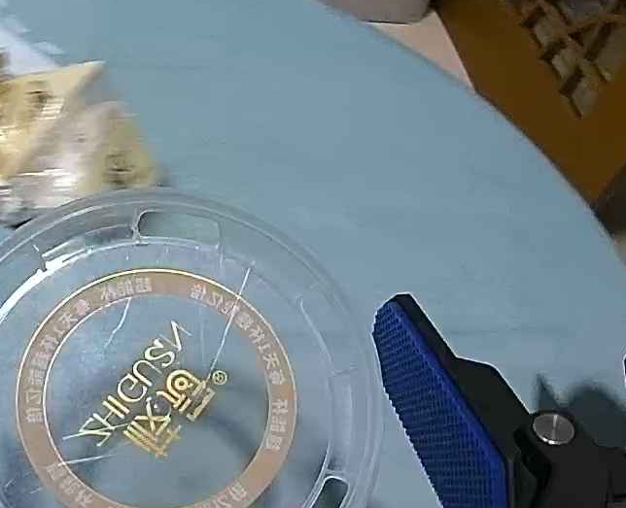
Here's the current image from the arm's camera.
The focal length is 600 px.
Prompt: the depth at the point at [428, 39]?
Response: The depth is 133.0cm.

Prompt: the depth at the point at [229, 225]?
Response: The depth is 12.6cm.

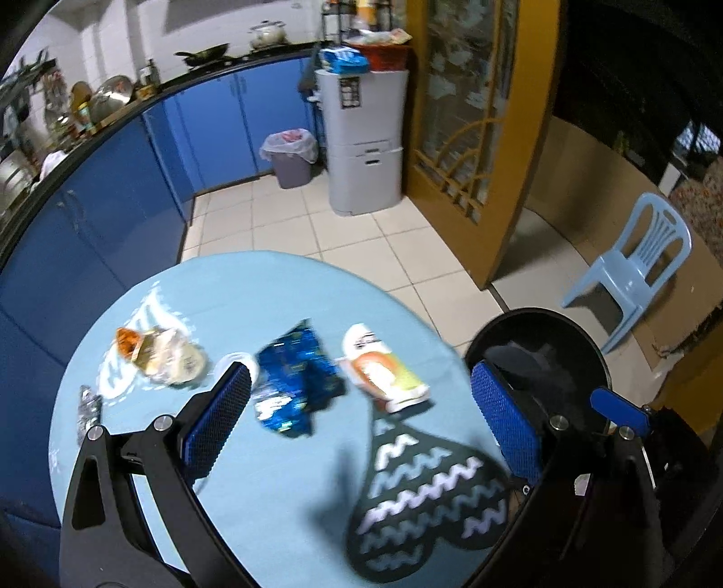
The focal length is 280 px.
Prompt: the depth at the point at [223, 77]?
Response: The depth is 104.5cm.

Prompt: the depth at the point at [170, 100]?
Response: The depth is 101.0cm.

